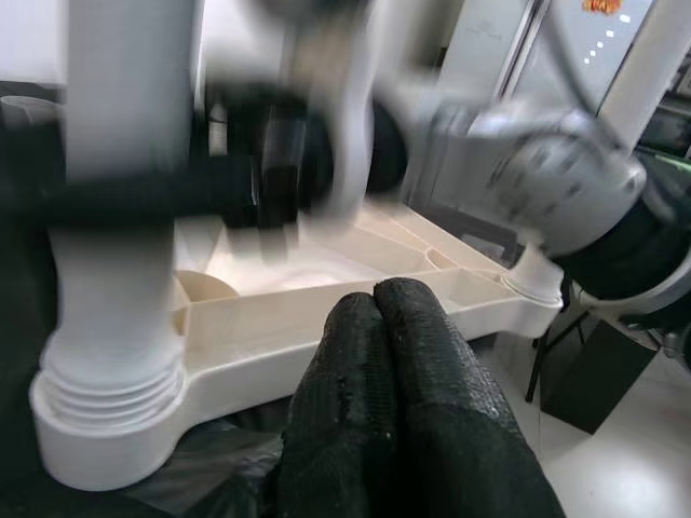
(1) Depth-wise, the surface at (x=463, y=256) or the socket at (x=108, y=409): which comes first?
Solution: The socket at (x=108, y=409) is in front.
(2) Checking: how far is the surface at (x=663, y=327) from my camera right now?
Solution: Estimated at 20.0 centimeters.
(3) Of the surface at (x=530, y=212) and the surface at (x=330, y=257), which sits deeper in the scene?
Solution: That's the surface at (x=330, y=257).
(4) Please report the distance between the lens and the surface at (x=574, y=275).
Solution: About 21.2 centimeters.
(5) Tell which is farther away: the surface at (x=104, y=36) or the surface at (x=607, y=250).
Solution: That's the surface at (x=607, y=250).
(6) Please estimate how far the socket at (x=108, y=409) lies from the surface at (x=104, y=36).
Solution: I'd say 12.9 centimeters.
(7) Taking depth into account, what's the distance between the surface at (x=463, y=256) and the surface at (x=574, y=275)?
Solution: Looks like 17.8 centimeters.
